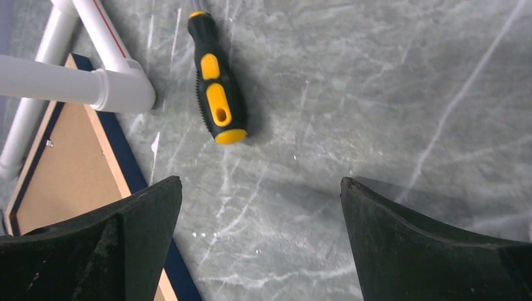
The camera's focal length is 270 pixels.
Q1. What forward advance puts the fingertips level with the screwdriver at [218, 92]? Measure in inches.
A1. The approach-axis offset between the TCP and the screwdriver at [218, 92] is 2.2in.

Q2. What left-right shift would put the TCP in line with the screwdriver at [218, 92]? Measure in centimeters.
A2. Laterally, the screwdriver at [218, 92] lies away from the gripper tips by 2.7cm left.

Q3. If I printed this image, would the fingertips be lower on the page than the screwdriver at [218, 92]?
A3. Yes.

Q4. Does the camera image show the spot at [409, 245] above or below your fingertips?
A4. The spot at [409, 245] appears below the fingertips in the camera image.

